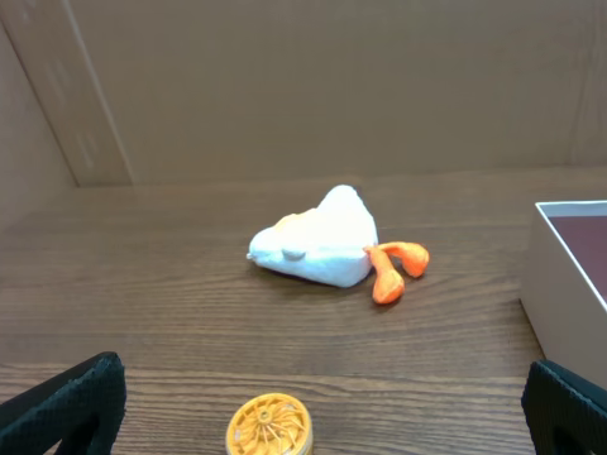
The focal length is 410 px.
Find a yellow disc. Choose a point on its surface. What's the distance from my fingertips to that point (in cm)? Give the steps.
Where the fingertips would meet: at (324, 374), depth ≈ 9.5 cm
Yellow disc: at (271, 424), depth ≈ 24.5 cm
Ahead = object depth − fingertip depth = 24.5 − 9.5 = 15.0 cm
Right of the fingertips ≈ -3.3 cm
Down from the fingertips ≈ 8.3 cm
Straight-line distance = √(ahead² + right² + down²) = √(15.0² + (-3.3)² + 8.3²) = 17.5 cm
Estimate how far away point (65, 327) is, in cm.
37.6
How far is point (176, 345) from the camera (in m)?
0.344
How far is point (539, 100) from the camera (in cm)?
53.4
